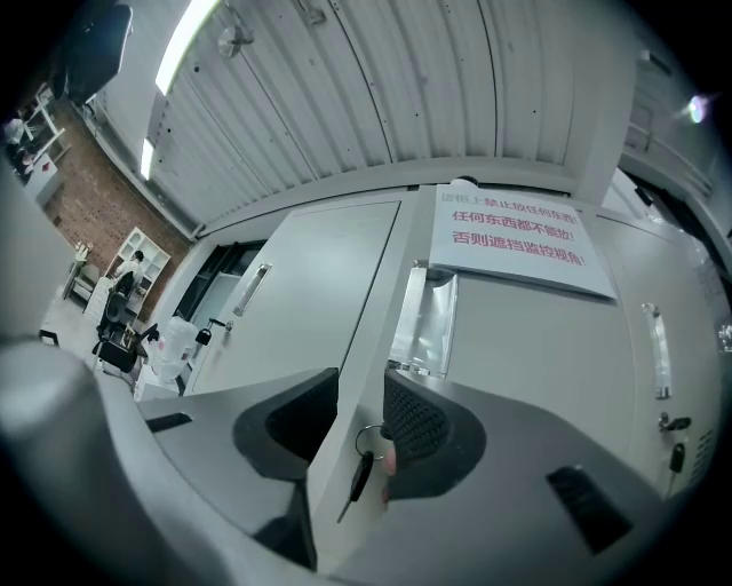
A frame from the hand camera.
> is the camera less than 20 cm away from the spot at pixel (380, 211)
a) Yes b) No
b
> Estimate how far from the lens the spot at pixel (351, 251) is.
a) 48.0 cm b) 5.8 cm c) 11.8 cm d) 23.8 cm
d
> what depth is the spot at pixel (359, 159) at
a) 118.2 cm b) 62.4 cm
a
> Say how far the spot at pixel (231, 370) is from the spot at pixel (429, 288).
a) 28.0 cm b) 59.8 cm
a
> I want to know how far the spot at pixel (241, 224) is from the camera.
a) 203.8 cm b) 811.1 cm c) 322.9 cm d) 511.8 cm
a
